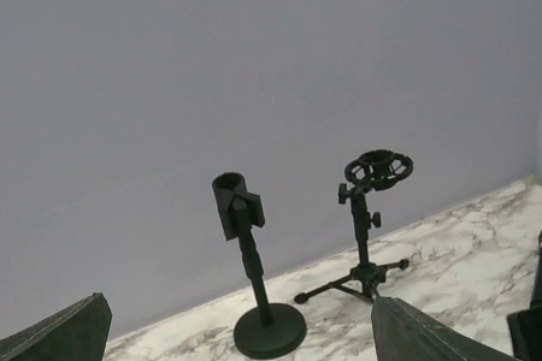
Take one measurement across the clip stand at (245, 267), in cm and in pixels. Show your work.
Physical size ~ 26.0 cm
Endpoints: (214, 180), (278, 356)
Apparent size = sqrt((278 - 214)**2 + (356 - 180)**2) = 187 px
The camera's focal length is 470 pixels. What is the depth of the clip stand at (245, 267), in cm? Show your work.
Distance from the camera = focal length * physical size / apparent size = 470 * 26.0 / 187 = 65.3 cm
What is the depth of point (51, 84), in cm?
58.5
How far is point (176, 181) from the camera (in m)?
0.698
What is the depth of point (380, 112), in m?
0.767
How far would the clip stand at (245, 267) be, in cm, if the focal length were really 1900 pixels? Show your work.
Distance from the camera = focal length * physical size / apparent size = 1900 * 26.0 / 187 = 264.2 cm
